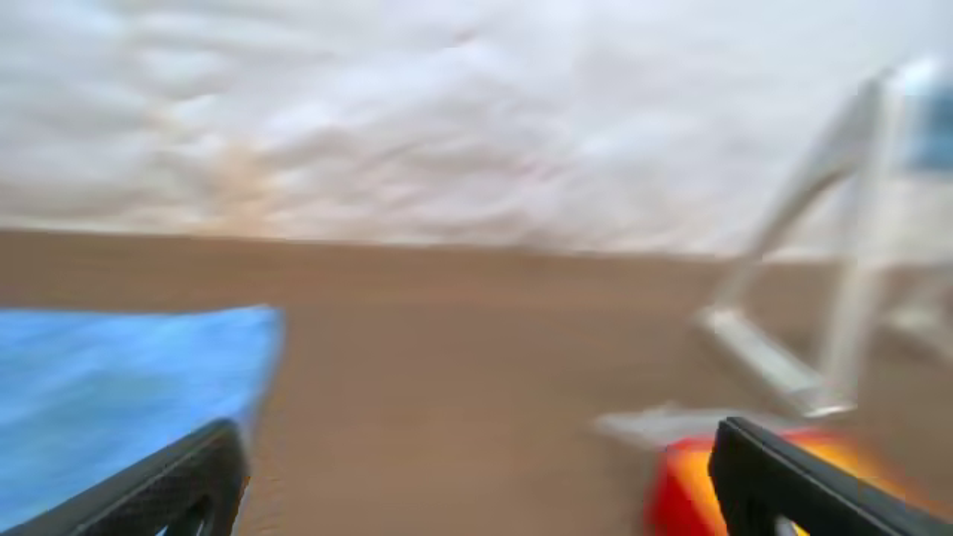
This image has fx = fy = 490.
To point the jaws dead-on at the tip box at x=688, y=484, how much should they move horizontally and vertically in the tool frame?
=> In the gripper frame, pointing the fingers straight at the tip box at x=688, y=484 calls for a shift of 11 centimetres right and 15 centimetres down.
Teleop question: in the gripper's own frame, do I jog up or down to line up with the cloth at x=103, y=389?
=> To aim directly at the cloth at x=103, y=389, the end effector must shift, in its own frame, down.
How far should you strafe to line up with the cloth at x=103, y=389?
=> 27 centimetres left to line up with the cloth at x=103, y=389.
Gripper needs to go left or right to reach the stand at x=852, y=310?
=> Confirmed: right.
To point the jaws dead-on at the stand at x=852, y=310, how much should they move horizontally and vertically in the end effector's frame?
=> In the end effector's frame, pointing the fingers straight at the stand at x=852, y=310 calls for a shift of 29 centimetres right and 13 centimetres down.
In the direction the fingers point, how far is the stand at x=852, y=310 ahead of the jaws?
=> About 28 centimetres.
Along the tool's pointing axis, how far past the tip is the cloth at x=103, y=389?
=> 18 centimetres forward.
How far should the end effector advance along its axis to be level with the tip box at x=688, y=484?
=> Roughly 12 centimetres ahead of the tips.
